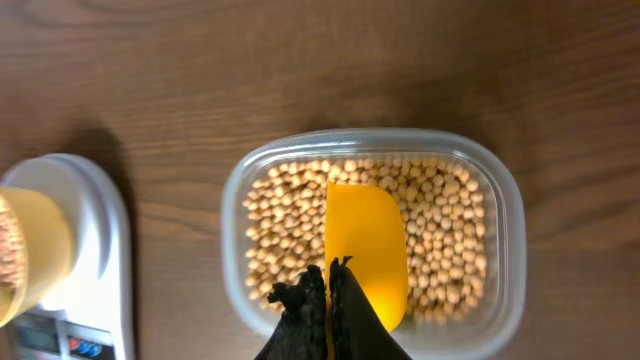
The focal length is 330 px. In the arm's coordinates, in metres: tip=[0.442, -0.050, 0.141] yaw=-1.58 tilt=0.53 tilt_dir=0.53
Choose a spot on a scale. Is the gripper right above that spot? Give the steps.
Scale: at (76, 326)
Going straight down, the gripper lands at: (377, 229)
Gap right in the image ≈ -0.289 m
Gap up in the image ≈ -0.107 m
Image right, in the arm's axes = (cos(yaw), sin(yaw)) = (cos(-1.58), sin(-1.58)) = (-0.009, -1.000)
Image up, in the arm's axes = (-sin(yaw), cos(yaw)) = (1.000, -0.009)
Move = gap right × image right + gap up × image up = -0.289 × (-0.009, -1.000) + (-0.107) × (1.000, -0.009) = (-0.104, 0.290) m
Goal = tip + move = (0.442, -0.050) + (-0.104, 0.290) = (0.338, 0.240) m
Distance to move = √((-0.104)² + 0.290²) = 0.308 m
Lined up (within 0.02 m)? 0.308 ≥ 0.02, so no
